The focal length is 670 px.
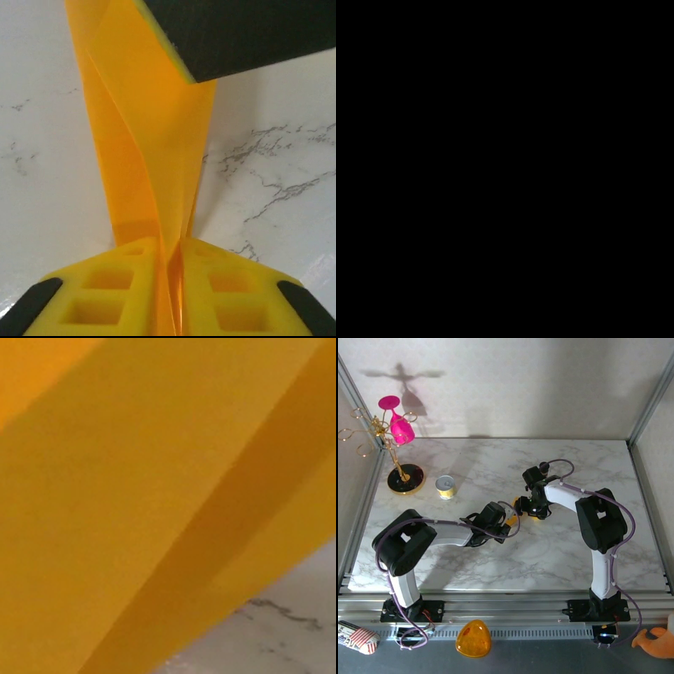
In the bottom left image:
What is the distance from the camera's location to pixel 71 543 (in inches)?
2.89

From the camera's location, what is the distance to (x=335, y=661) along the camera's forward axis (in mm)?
78

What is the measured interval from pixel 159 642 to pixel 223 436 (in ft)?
0.090

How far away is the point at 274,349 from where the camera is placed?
0.214 ft

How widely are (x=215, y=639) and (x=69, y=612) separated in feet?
0.058

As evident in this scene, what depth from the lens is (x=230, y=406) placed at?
67mm

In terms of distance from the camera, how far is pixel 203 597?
7.7 centimetres

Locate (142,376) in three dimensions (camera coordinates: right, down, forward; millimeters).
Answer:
(-3, -13, 66)

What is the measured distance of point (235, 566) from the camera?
75 mm

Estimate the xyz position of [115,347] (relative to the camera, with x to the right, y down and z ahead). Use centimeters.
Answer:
(-0.5, -1.6, 6.6)

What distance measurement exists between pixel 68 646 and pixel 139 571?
0.52 inches

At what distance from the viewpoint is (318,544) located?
0.073 m

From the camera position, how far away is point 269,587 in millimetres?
76

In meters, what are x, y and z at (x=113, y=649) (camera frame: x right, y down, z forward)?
(-0.007, 0.018, 0.081)

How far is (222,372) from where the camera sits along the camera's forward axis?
6.6 cm
